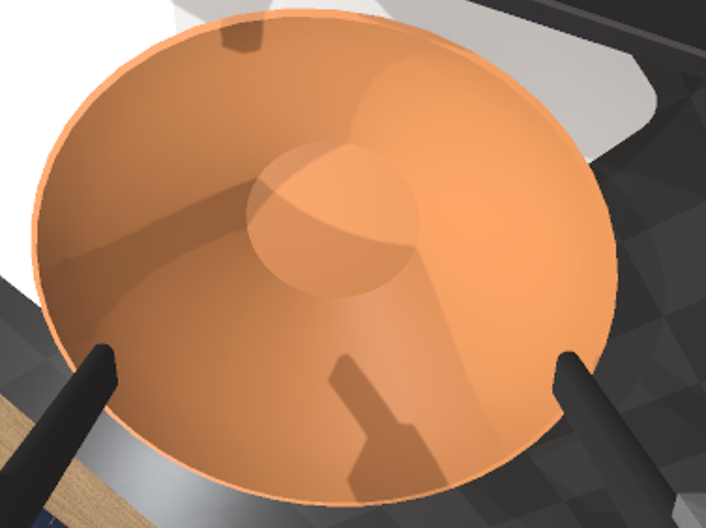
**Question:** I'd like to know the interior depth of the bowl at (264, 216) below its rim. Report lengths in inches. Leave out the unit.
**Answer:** 2.1

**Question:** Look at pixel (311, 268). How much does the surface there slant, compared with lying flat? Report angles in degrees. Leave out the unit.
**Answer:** 0

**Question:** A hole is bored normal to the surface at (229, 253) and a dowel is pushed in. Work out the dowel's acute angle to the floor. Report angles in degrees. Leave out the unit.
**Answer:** 48

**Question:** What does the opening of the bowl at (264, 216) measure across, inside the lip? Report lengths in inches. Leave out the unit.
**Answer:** 6.2

